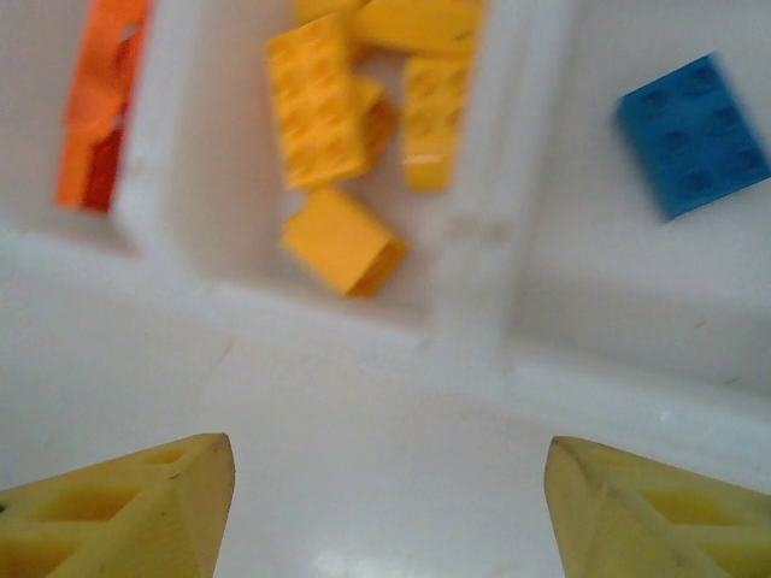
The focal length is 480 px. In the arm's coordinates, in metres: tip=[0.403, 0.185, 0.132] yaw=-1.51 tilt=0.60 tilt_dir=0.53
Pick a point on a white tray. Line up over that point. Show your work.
White tray: at (482, 241)
Where the gripper would land: (456, 395)
Error right in the picture ≈ 0.014 m
Error up in the picture ≈ 0.049 m
Picture right, in the arm's axes = (cos(yaw), sin(yaw)) = (cos(-1.51), sin(-1.51)) = (0.061, -0.998)
Picture up, in the arm's axes = (-sin(yaw), cos(yaw)) = (0.998, 0.061)
Move = error right * picture right + error up * picture up = 0.014 * (0.061, -0.998) + 0.049 * (0.998, 0.061) = (0.050, -0.011) m
New position = tip + move = (0.403, 0.185) + (0.050, -0.011) = (0.453, 0.174) m
Distance to move = sqrt(0.050^2 + (-0.011)^2) = 0.051 m
Already lined up (within 0.02 m)? 0.051 >= 0.02, so no
